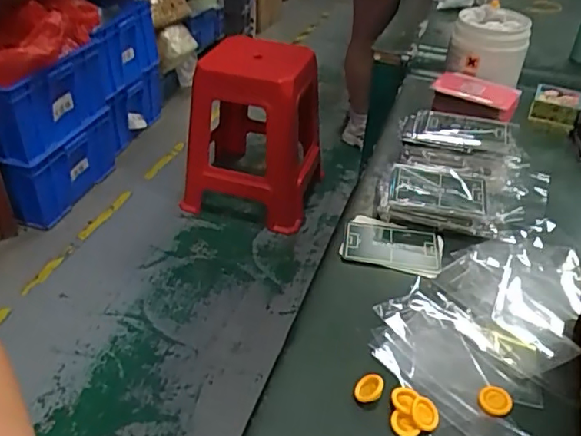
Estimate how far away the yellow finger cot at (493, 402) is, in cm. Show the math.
Endpoints: (477, 400), (513, 401)
Actual size ≈ 2.3 cm
Apparent size = √((513 - 477)² + (401 - 400)²) = 36 px
Focal length ≈ 560 px
Distance = focal length × actual size / apparent size = 560 × 2.3 / 36 = 35.8 cm
